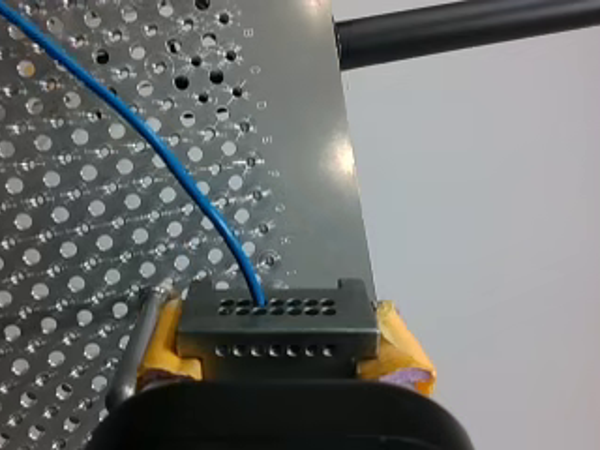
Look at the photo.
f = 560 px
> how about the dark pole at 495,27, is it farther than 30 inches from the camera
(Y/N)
N
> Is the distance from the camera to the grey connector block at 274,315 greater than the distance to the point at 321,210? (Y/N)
N
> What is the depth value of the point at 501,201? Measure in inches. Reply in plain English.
Looking through the camera, the point at 501,201 is about 15.3 inches away.
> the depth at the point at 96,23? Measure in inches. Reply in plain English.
Seen from the camera, the point at 96,23 lies at a depth of 12.1 inches.
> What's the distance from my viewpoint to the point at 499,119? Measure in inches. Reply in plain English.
Looking through the camera, the point at 499,119 is about 15.3 inches away.
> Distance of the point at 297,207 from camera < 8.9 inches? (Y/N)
N
